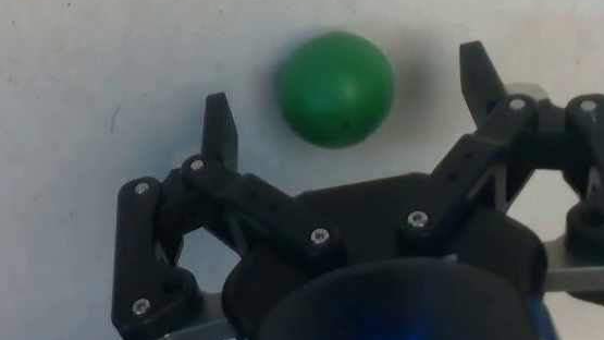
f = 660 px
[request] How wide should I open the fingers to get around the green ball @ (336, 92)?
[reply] 4.1 cm
